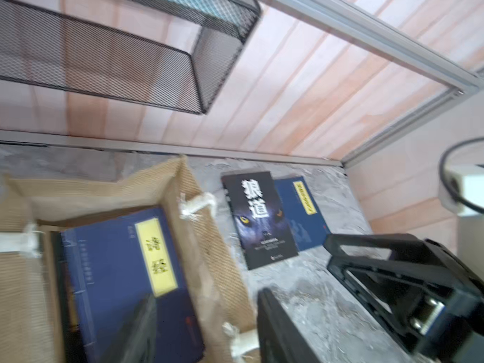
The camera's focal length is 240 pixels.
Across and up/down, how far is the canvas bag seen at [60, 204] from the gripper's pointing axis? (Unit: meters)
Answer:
0.155 m to the left, then 0.062 m down
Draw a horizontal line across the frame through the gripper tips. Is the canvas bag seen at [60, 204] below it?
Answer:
no
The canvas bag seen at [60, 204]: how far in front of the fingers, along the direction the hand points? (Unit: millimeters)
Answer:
145 mm
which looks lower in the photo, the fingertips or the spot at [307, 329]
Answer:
the spot at [307, 329]
